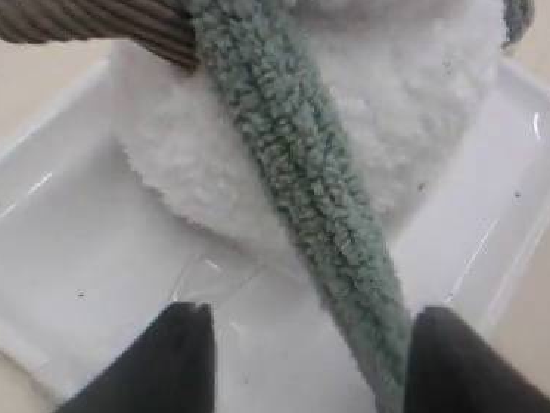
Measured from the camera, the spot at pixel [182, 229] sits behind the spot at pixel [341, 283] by 0.095 metres.
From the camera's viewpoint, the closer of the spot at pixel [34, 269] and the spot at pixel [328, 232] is the spot at pixel [328, 232].
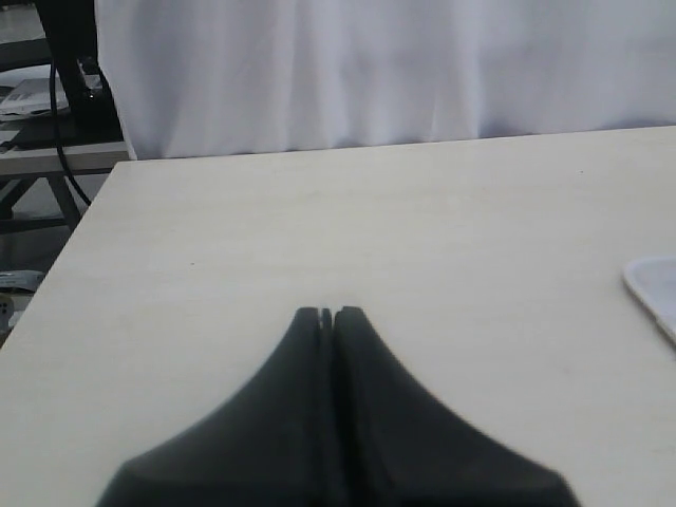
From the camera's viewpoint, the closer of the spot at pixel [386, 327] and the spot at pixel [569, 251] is the spot at pixel [386, 327].
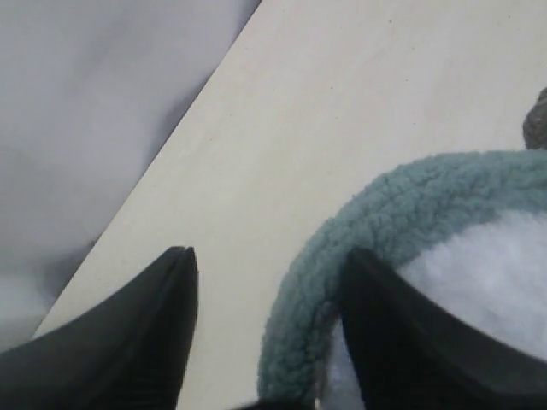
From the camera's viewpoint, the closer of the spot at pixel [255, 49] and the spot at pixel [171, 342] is the spot at pixel [171, 342].
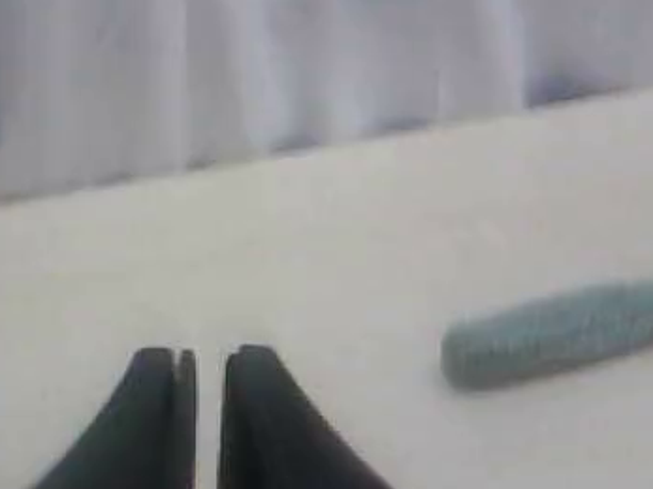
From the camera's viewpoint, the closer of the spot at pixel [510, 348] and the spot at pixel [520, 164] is the spot at pixel [510, 348].
